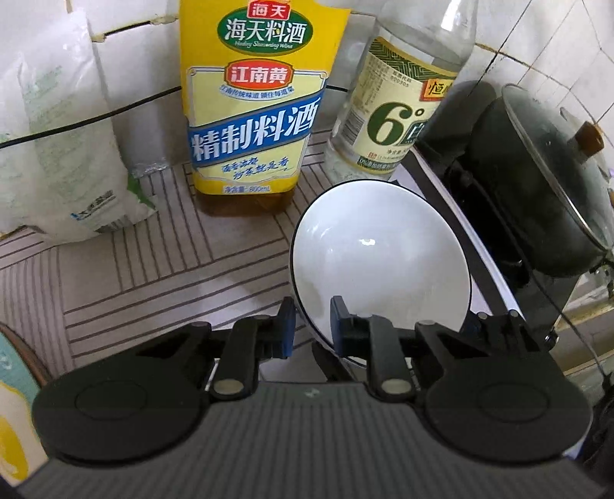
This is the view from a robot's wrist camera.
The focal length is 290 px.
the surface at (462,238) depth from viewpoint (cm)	26.4
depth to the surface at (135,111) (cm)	15.7
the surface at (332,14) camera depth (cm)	9.0
